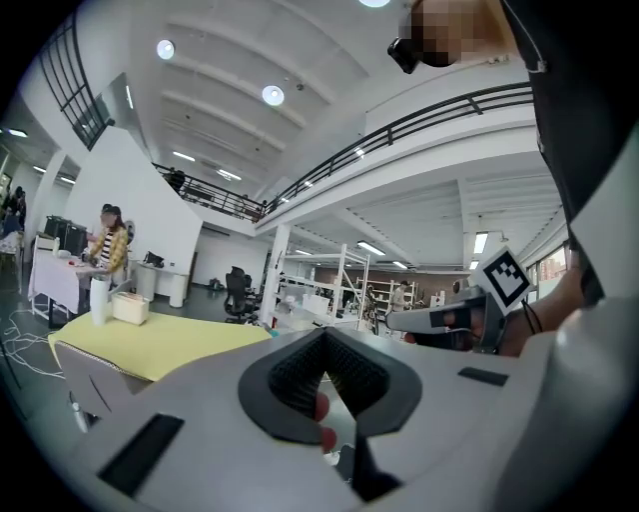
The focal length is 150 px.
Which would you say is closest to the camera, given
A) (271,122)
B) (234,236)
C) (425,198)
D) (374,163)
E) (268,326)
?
(374,163)

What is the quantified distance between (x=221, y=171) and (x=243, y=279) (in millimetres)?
7427

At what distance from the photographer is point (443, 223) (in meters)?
2.490

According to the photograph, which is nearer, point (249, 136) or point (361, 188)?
point (361, 188)

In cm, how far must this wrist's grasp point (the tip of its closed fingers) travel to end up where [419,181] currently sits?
184.6

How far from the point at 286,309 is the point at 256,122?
6.584m

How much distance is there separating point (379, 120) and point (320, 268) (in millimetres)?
6343

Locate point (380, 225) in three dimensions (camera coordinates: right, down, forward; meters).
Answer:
(1.352, -0.609, 3.286)

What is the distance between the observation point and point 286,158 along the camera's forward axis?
210.33 inches

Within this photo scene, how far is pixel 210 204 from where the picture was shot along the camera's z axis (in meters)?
4.898

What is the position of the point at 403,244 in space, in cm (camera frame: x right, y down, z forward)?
(243.3, -22.7, 414.4)

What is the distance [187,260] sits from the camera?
113.00 inches

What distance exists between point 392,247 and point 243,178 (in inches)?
333.39

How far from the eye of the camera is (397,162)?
1482mm

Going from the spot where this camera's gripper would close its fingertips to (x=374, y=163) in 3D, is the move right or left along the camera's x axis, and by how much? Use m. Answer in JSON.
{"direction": "right", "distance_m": 0.646}

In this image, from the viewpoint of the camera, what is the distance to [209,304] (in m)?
3.421

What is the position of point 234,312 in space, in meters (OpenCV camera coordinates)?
(-1.505, 1.039, 2.282)

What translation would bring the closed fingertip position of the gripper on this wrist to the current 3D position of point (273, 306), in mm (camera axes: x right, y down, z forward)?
(-1132, 1206, 3178)

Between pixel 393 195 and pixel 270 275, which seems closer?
pixel 393 195

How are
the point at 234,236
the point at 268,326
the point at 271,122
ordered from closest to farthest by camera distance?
the point at 268,326
the point at 271,122
the point at 234,236

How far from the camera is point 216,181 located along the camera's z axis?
712.7cm

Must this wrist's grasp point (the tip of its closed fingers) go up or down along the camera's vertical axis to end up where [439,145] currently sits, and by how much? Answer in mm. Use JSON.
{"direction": "up", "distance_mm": 1139}

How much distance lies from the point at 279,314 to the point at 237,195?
15.497ft

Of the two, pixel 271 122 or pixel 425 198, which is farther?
pixel 271 122

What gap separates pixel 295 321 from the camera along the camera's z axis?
8.292ft

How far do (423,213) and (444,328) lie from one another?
294.9 centimetres

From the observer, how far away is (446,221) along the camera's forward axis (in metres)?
2.384
